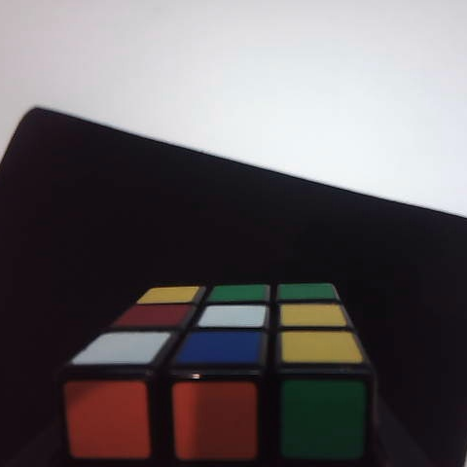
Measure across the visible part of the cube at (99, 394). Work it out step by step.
Physical size: about 1.7 cm
Edges: (62, 394), (158, 396)
Size in pixels = sqrt((158 - 62)^2 + (396 - 394)^2) = 96 px
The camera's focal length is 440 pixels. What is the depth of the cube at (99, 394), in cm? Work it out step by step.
Distance = focal length * physical size / size in pixels = 440 * 1.7 / 96 = 7.8 cm
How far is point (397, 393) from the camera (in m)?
0.263
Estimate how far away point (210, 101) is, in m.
0.330
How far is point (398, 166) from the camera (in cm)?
29.7
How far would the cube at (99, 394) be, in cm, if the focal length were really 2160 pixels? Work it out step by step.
Distance = focal length * physical size / size in pixels = 2160 * 1.7 / 96 = 38.2 cm
